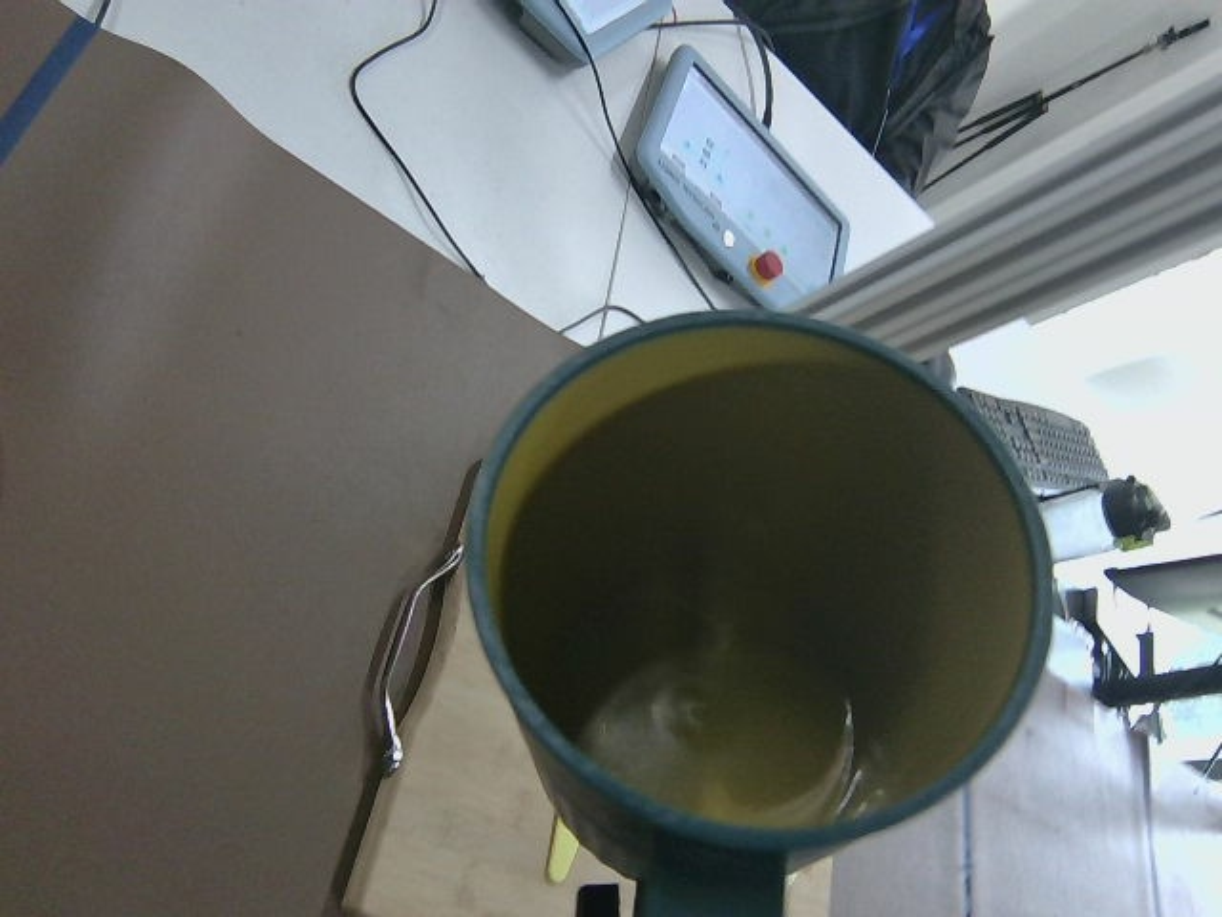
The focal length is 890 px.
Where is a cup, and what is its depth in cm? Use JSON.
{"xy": [722, 677], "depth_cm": 18.0}
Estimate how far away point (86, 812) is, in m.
0.334
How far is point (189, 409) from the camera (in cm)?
40.6
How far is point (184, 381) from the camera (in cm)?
40.8
